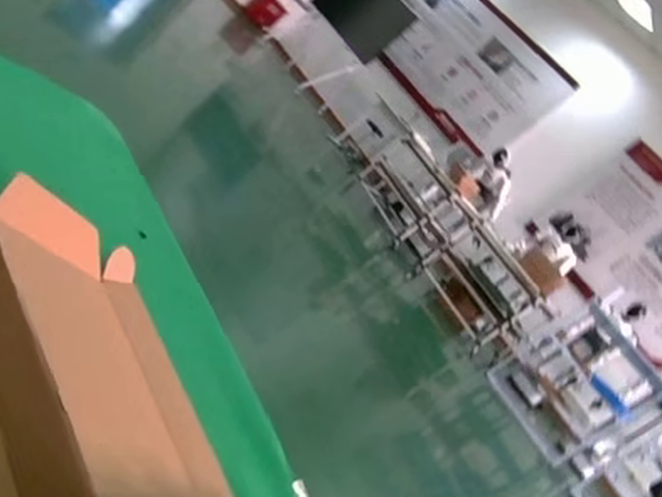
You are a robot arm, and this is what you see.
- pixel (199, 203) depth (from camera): 324.2cm
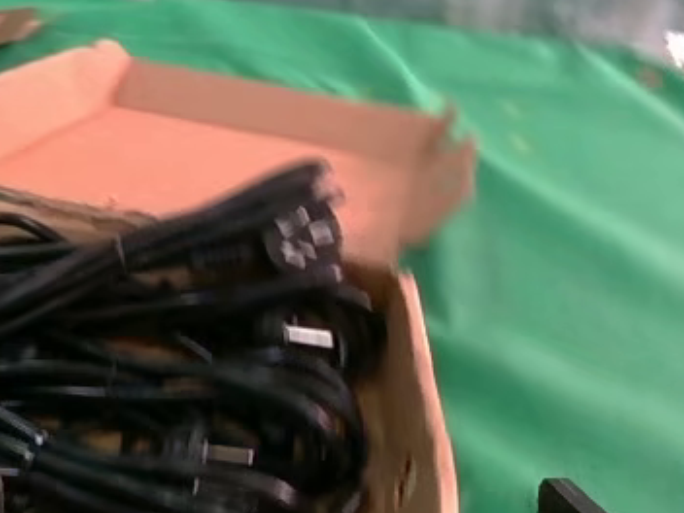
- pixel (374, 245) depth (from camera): 39.4cm
